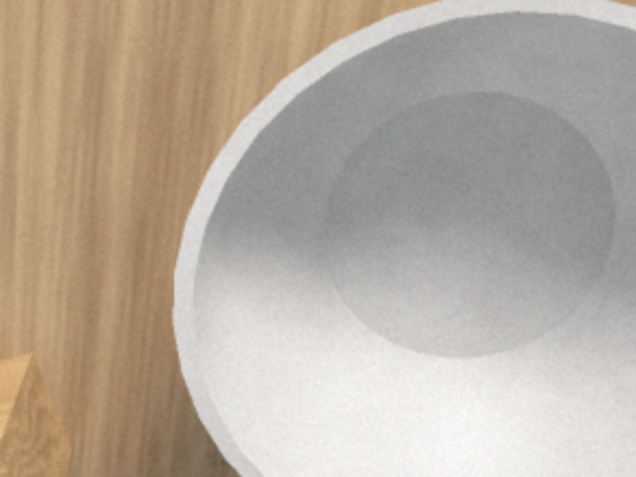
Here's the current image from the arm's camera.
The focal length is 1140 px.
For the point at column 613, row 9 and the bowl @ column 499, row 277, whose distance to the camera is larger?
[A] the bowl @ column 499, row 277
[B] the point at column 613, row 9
[A]
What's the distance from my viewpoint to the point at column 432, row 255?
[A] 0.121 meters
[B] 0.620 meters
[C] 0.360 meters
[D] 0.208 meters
[D]
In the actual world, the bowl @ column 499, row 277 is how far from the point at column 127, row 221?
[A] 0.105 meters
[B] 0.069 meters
[B]
